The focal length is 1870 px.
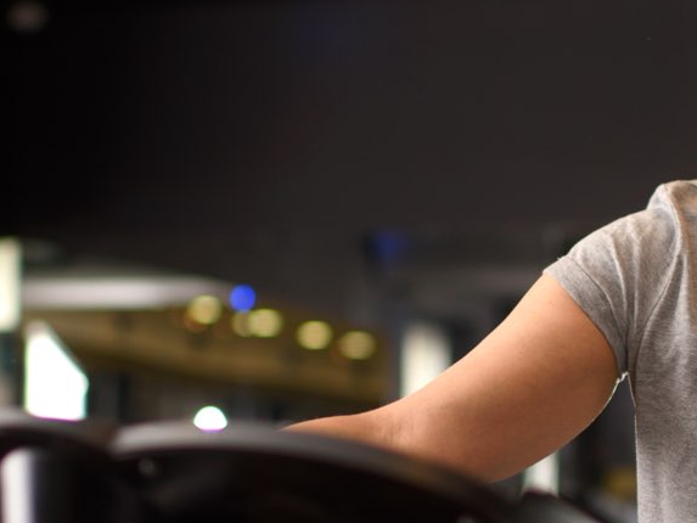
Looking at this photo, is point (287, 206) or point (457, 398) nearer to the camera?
point (457, 398)

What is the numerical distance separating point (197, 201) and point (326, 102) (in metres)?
0.64

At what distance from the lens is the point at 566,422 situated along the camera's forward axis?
139 centimetres

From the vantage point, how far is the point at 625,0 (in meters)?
5.69

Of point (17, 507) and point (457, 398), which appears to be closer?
point (17, 507)

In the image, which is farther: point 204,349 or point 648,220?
point 204,349

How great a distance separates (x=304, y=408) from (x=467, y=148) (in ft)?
4.31

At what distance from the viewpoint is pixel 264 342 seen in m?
6.73

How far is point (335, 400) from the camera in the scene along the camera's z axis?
6752mm

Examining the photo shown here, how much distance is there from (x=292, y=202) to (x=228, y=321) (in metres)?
0.64

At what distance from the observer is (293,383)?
671 cm

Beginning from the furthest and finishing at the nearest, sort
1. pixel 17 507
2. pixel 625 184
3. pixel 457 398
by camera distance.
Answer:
1. pixel 625 184
2. pixel 457 398
3. pixel 17 507

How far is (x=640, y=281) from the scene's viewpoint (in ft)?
4.64

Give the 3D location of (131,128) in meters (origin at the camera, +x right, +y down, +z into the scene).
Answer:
(-0.76, -0.47, 6.64)

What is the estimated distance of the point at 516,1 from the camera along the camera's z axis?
591 cm

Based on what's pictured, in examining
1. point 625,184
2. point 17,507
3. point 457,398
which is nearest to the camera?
point 17,507

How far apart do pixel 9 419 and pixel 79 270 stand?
6129 millimetres

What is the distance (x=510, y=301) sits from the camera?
6.31 meters

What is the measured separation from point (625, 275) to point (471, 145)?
15.1ft

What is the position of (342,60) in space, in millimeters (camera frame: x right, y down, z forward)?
(-19, -668, 6195)

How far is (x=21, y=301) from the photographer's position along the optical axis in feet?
22.4

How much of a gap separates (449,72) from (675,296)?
4.64m

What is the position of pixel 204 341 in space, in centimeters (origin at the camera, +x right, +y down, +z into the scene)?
(-51, 28, 673)
